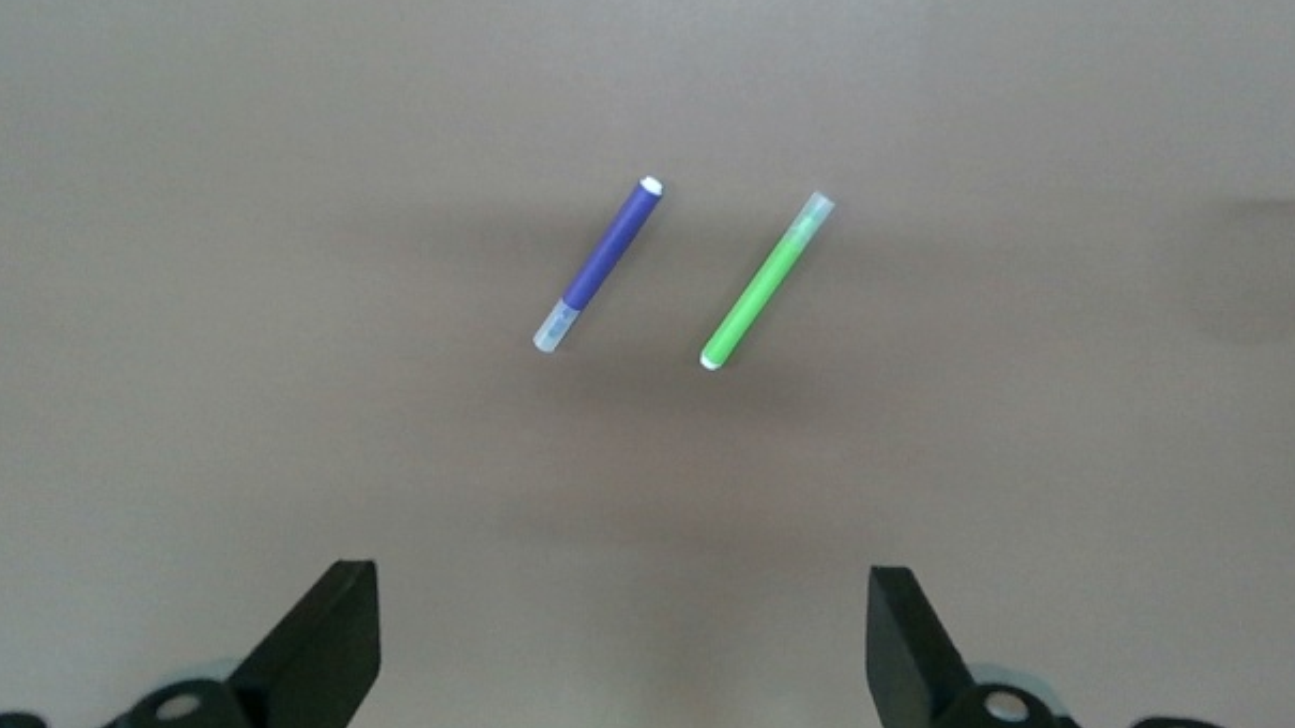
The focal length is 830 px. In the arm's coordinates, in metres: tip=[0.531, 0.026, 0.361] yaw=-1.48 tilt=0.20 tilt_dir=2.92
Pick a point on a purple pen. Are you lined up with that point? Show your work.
Purple pen: at (641, 202)
Going straight down, the gripper lands at: (698, 207)
Offset right in the picture: about -0.036 m
Offset up in the picture: about 0.005 m
Picture right, in the arm's axes = (cos(yaw), sin(yaw)) = (cos(-1.48), sin(-1.48)) = (0.091, -0.996)
Picture up, in the arm's axes = (-sin(yaw), cos(yaw)) = (0.996, 0.091)
Move = offset right * picture right + offset up * picture up = -0.036 * (0.091, -0.996) + 0.005 * (0.996, 0.091) = (0.002, 0.036) m
New position = tip + move = (0.531, 0.026) + (0.002, 0.036) = (0.533, 0.062) m
Distance to move = sqrt(0.002^2 + 0.036^2) = 0.036 m
Lined up (within 0.02 m)? 0.036 >= 0.02, so no
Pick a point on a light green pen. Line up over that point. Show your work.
Light green pen: at (816, 208)
Going straight down, the gripper lands at: (698, 207)
Offset right in the picture: about 0.072 m
Offset up in the picture: about 0.000 m
Picture right, in the arm's axes = (cos(yaw), sin(yaw)) = (cos(-1.48), sin(-1.48)) = (0.091, -0.996)
Picture up, in the arm's axes = (-sin(yaw), cos(yaw)) = (0.996, 0.091)
Move = offset right * picture right + offset up * picture up = 0.072 * (0.091, -0.996) + 0.000 * (0.996, 0.091) = (0.007, -0.072) m
New position = tip + move = (0.531, 0.026) + (0.007, -0.072) = (0.538, -0.046) m
Distance to move = sqrt(0.007^2 + (-0.072)^2) = 0.072 m
Lined up already (within 0.02 m)? 0.072 >= 0.02, so no
